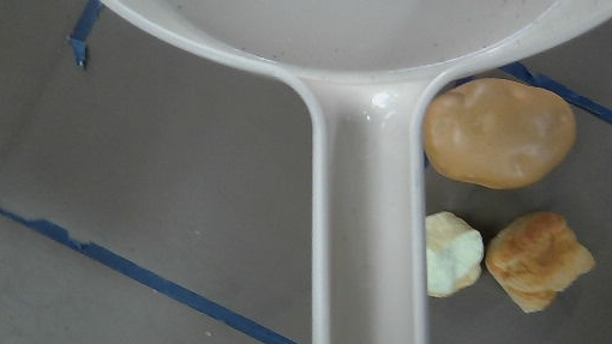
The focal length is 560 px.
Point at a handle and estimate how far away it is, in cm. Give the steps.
Location: (371, 330)
Endpoints: (314, 281), (424, 279)
Size in the image = √((424 - 314)² + (281 - 279)²) = 110 px
Actual size ≈ 2.8 cm
Depth = focal length · actual size / size in the image = 560 · 2.8 / 110 = 14.3 cm
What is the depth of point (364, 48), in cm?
21.3
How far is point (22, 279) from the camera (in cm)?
37.6
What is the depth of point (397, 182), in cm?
15.0
